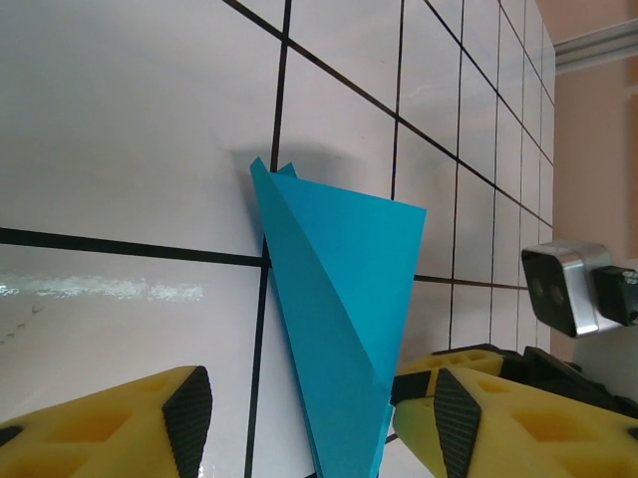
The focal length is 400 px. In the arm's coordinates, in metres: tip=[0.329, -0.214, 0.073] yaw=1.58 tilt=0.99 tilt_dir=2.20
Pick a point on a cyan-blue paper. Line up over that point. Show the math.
Cyan-blue paper: pixel (342, 246)
Going straight down, the gripper lands at: (175, 346)
Offset right in the image ≈ 0.061 m
Offset up in the image ≈ 0.034 m
Image right, in the arm's axes = (cos(yaw), sin(yaw)) = (cos(1.58), sin(1.58)) = (-0.009, 1.000)
Image up, in the arm's axes = (-sin(yaw), cos(yaw)) = (-1.000, -0.009)
Move = offset right × image right + offset up × image up = 0.061 × (-0.009, 1.000) + 0.034 × (-1.000, -0.009) = (-0.035, 0.061) m
Target = tip + move = (0.329, -0.214) + (-0.035, 0.061) = (0.294, -0.153) m
Length of the move = √((-0.035)² + 0.061²) = 0.070 m
Lined up before moving (within 0.02 m)? 0.070 ≥ 0.02, so no
